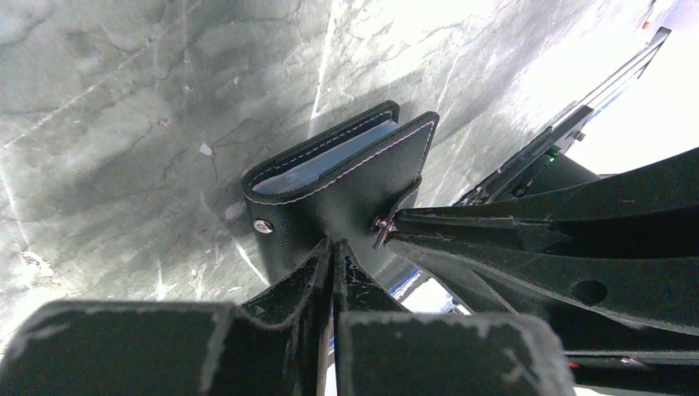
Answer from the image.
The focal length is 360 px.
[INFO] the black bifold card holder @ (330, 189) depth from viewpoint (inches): 4.6
